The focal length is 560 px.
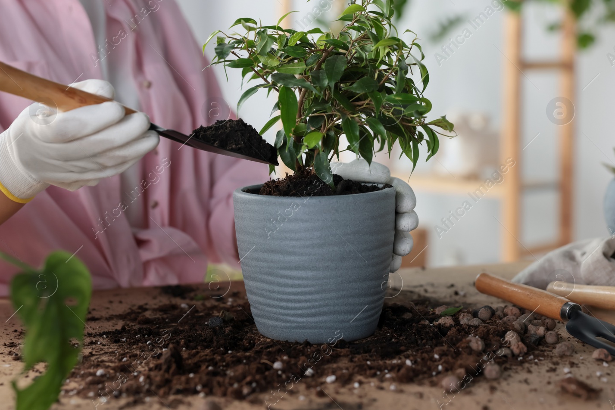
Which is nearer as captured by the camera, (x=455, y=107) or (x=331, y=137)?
(x=331, y=137)

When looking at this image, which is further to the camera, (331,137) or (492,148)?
(492,148)

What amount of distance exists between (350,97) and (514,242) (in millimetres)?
2031

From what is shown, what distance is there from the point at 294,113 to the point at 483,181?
6.83 feet

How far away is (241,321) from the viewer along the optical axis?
2.69ft

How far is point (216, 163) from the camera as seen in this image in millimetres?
1318

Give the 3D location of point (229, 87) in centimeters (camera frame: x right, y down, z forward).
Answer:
(-51, -76, 363)

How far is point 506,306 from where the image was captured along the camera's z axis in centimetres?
89

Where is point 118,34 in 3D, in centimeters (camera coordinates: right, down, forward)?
(-41, -37, 121)

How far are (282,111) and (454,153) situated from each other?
84.7 inches

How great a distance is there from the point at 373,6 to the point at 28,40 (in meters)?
1.59

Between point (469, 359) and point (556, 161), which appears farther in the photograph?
point (556, 161)

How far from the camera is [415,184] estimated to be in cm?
283

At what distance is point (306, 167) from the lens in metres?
0.78

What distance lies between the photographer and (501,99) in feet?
9.47

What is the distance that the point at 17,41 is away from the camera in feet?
3.61

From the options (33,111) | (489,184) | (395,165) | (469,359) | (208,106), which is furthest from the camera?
(395,165)

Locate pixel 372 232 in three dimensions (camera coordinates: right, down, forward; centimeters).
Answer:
(8, 3, 70)

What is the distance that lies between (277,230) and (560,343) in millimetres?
379

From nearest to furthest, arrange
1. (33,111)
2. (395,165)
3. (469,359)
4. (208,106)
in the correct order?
(469,359) < (33,111) < (208,106) < (395,165)

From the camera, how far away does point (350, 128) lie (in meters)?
0.67

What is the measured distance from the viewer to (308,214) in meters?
0.66

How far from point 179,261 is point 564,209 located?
2.17m
